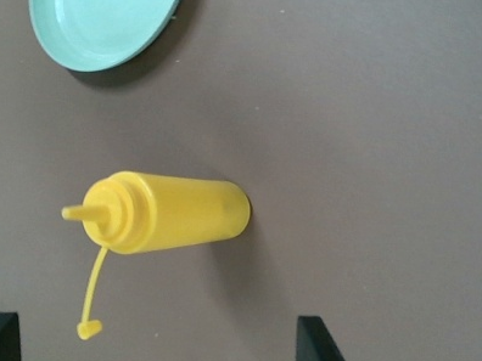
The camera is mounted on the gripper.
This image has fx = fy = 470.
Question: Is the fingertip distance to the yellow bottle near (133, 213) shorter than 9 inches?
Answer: Yep.

